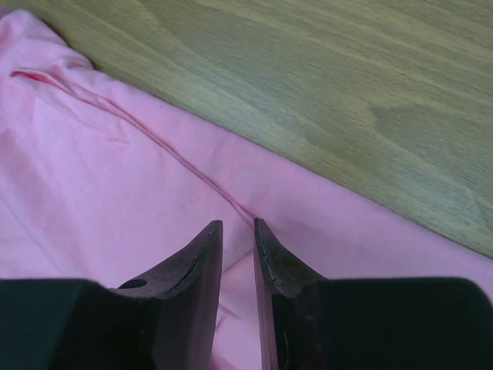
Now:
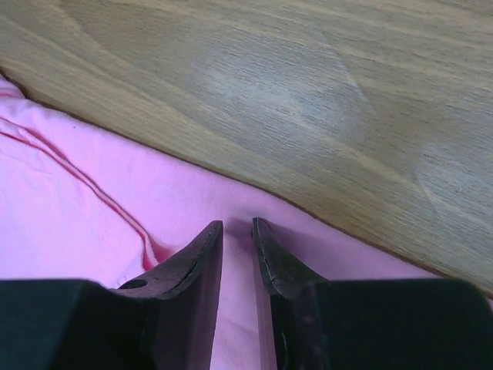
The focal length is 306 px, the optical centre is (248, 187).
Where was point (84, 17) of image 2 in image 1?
[165, 13]
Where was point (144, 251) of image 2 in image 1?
hidden
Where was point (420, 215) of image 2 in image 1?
[465, 211]
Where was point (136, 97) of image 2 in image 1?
[213, 93]
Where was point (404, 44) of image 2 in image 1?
[463, 78]
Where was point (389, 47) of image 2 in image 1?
[452, 78]
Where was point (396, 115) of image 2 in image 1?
[452, 131]
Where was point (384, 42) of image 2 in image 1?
[448, 74]
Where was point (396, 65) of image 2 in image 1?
[456, 93]
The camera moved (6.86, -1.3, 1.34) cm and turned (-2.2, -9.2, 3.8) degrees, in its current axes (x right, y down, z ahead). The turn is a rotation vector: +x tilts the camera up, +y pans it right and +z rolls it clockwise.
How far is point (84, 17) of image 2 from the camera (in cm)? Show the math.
Same point in image 1: (165, 13)
Lens distortion: small
Without the rotation = (165, 13) rotated by (2.2, 9.2, -3.8) degrees = (203, 7)
Parallax in x = 203 − 84 = 119 px
Pixels from centre = 203 − 248 = -45 px
Depth = (focal length × move right − pixels from centre × move ahead) / parallax = (306 × 6.86 − (-45) × 1.34) / 119 = (2099.16 − (-60.3)) / 119 = 2159.46 / 119 = 18.1 cm
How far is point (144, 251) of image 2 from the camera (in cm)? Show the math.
Same point in image 1: hidden, so can't triangulate
Estimated depth ≈ 18.8 cm
